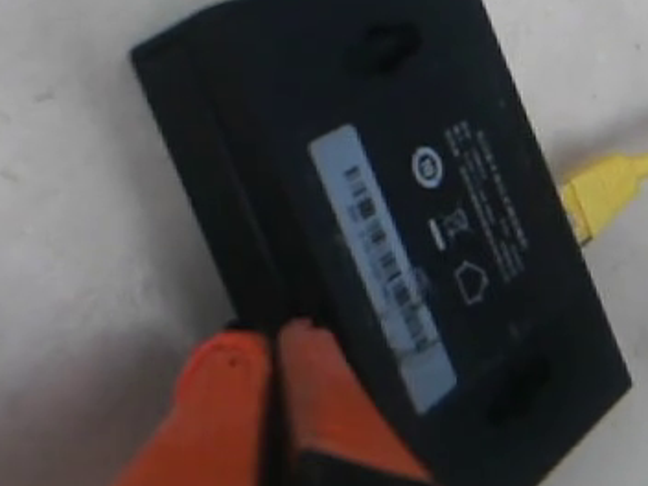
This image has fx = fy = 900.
Tell which is farther away: the surface at (444, 343) or the surface at (606, 238). surface at (606, 238)
Give the depth of the surface at (80, 323) relative to the camera. (in cm) Digits only. 11.9
please estimate depth for the surface at (422, 181)
(in cm) Digits only. 12.5
How much distance lies between the surface at (102, 24) and the surface at (444, 343), point to point, in cm? Digits only. 6.5
30 cm: is the surface at (477, 151) farther than that from the camera? Return a boolean. False
